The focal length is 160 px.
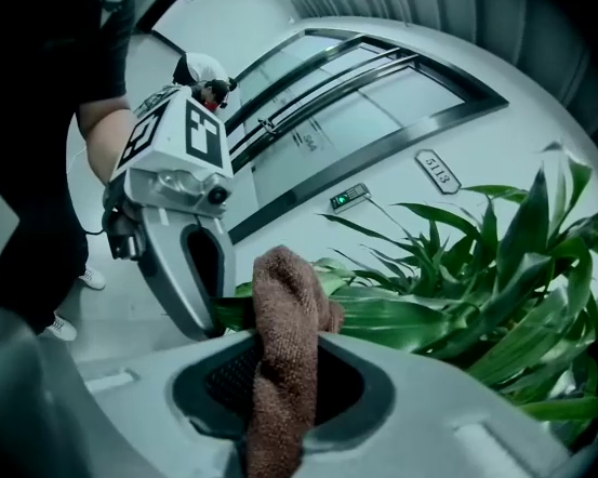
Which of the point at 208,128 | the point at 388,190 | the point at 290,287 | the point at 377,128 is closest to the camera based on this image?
the point at 290,287

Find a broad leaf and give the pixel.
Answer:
[395,321]

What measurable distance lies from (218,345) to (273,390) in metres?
0.039

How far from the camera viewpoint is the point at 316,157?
1.024m

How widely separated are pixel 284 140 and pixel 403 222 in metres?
1.126

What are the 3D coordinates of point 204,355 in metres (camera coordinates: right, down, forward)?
(-0.041, 0.051, 0.056)

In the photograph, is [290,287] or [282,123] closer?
[290,287]

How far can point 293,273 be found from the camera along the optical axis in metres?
0.090

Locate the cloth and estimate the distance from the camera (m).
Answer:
[287, 317], 0.078 m

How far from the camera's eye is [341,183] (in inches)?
32.80

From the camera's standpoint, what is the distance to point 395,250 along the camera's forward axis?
606 mm

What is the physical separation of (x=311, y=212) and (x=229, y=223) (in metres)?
0.774

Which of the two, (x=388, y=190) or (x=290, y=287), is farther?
(x=388, y=190)

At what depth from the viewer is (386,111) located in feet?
2.781

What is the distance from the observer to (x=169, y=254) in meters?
0.088

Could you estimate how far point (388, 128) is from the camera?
2.657ft

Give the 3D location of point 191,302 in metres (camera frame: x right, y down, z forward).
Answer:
(-0.070, 0.041, 0.090)

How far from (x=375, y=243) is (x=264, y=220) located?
68.9cm

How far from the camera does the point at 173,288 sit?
3.29 inches
